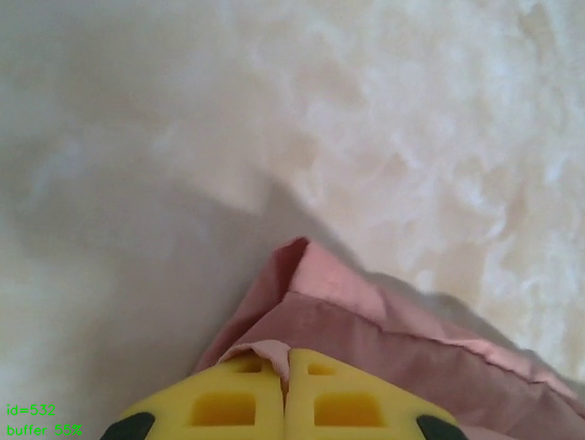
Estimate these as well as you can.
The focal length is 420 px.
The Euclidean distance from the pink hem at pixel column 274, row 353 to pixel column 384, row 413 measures 3 centimeters.
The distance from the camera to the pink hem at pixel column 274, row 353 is 9 centimeters.
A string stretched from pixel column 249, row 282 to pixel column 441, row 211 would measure 10 centimeters.
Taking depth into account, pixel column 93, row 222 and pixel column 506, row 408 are 23 centimeters apart.
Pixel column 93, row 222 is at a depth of 12 centimeters.
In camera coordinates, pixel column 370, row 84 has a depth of 17 centimeters.
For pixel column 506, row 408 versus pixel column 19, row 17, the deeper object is pixel column 506, row 408.
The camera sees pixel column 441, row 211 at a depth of 20 centimeters.
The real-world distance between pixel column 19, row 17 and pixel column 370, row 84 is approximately 12 centimeters.
